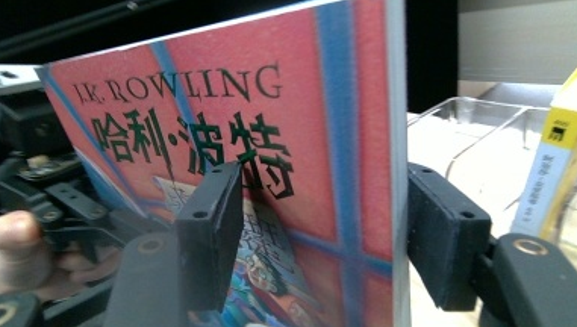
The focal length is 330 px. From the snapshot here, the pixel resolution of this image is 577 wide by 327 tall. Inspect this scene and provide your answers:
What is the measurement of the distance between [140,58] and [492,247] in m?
0.109

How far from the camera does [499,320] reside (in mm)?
63

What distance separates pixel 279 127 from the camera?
83mm

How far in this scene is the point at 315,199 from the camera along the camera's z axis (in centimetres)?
8.7

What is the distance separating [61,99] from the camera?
17.2 centimetres

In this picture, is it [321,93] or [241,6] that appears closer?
[321,93]

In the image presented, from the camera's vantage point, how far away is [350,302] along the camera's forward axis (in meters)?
0.097

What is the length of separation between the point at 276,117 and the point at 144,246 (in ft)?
0.137

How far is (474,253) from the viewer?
2.76 inches

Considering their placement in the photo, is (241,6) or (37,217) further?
(241,6)

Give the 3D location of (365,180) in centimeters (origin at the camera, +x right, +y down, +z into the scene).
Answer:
(1.8, 0.4, 7.6)

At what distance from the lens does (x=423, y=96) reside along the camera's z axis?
56.76 inches

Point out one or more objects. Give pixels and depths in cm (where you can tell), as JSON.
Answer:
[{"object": "clear plastic rack", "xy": [470, 112]}, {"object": "yellow book", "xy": [567, 153], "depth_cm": 15.7}]

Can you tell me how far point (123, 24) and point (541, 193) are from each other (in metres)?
1.259

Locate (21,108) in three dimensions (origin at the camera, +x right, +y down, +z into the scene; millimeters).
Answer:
(-147, -31, 180)

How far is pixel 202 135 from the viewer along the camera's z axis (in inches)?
4.11

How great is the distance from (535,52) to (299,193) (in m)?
1.704

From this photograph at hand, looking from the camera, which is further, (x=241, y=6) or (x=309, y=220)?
(x=241, y=6)
